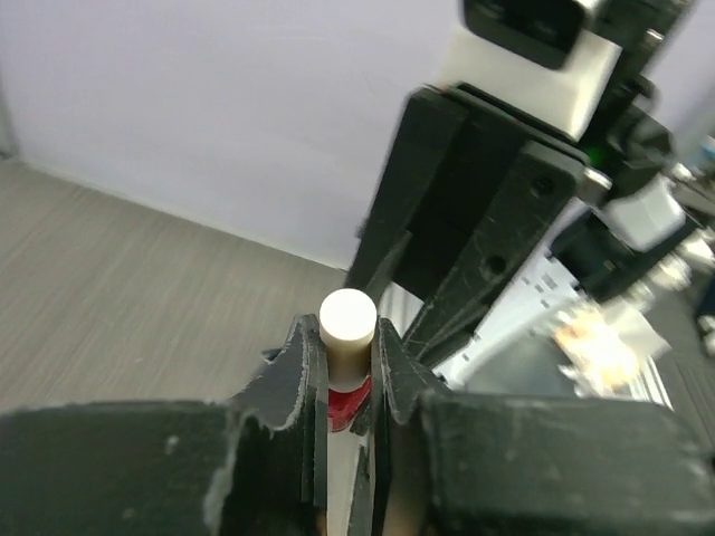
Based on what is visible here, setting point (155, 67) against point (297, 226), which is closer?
point (155, 67)

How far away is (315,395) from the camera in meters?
0.087

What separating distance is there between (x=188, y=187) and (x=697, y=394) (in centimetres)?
251.6

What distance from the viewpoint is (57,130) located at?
0.736 m

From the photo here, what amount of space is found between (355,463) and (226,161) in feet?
1.676

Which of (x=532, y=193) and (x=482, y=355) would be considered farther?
(x=482, y=355)

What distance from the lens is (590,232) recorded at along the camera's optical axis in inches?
18.56

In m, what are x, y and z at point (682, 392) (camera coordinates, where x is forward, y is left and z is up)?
(2.114, -1.578, -0.596)

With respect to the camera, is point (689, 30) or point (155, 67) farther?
point (155, 67)

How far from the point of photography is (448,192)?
7.03 inches

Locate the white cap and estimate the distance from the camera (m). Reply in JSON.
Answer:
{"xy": [348, 326], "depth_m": 0.111}

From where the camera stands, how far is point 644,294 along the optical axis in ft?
2.645

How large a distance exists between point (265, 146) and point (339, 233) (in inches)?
7.87

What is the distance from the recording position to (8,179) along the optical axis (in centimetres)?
71.6

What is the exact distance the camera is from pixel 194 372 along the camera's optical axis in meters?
0.595

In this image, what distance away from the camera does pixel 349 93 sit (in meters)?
0.624

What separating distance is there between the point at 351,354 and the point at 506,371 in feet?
2.327

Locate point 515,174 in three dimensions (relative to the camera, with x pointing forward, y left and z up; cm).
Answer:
(14.9, -5.3, 3.3)
